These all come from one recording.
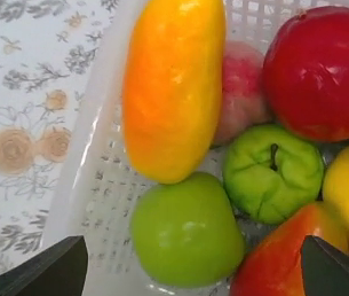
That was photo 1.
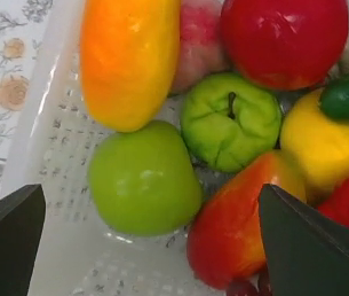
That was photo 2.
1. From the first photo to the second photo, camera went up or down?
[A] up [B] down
B
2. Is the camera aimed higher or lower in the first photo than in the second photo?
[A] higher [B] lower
A
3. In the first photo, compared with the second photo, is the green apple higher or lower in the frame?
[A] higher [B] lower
B
